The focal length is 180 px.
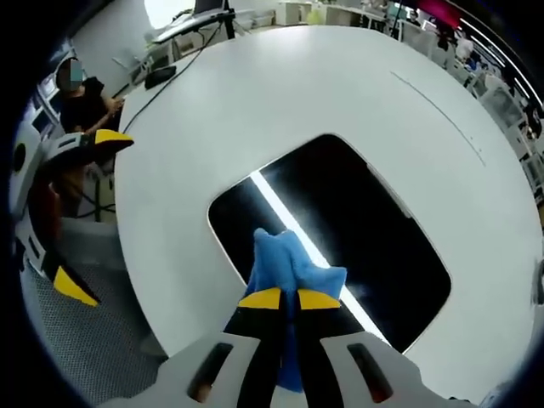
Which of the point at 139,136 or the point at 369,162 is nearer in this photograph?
the point at 369,162

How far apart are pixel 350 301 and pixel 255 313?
87mm

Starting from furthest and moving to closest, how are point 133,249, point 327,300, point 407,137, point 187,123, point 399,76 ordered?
point 399,76, point 187,123, point 407,137, point 133,249, point 327,300

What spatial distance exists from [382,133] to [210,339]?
0.254m

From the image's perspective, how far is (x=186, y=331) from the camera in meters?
0.120

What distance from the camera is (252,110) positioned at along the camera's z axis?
0.686ft

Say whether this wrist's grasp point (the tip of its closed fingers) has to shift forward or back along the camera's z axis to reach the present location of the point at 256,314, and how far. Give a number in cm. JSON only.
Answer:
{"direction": "back", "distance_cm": 5.3}

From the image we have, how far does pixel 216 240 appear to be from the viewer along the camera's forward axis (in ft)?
0.492

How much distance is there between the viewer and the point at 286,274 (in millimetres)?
111

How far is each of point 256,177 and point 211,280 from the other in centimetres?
10.4

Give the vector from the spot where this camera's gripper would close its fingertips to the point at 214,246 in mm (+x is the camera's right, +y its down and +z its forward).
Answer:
(-71, -21, 21)

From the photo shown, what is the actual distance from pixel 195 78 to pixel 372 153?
0.362 m

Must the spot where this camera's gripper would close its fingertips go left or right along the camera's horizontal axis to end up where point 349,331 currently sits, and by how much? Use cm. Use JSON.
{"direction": "right", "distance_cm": 1.7}

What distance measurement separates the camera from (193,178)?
0.175m

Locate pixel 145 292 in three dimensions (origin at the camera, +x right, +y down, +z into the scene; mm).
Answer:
(-144, 90, 131)

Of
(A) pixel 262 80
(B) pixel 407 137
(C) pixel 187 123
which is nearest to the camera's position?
(B) pixel 407 137

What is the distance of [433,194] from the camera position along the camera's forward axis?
157 mm

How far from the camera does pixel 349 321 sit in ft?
0.212

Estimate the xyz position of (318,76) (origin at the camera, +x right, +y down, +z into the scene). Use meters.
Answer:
(0.061, -0.223, 0.241)

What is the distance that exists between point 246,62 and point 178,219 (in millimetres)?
335

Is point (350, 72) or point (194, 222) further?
point (350, 72)

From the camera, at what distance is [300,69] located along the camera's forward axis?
0.826 ft

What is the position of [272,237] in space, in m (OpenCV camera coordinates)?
(-0.007, 0.021, 0.123)

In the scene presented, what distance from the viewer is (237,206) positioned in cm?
15.6

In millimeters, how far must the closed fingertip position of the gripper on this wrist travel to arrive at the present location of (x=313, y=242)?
33

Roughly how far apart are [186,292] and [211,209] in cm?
8.3

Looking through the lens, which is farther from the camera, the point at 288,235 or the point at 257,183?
the point at 257,183
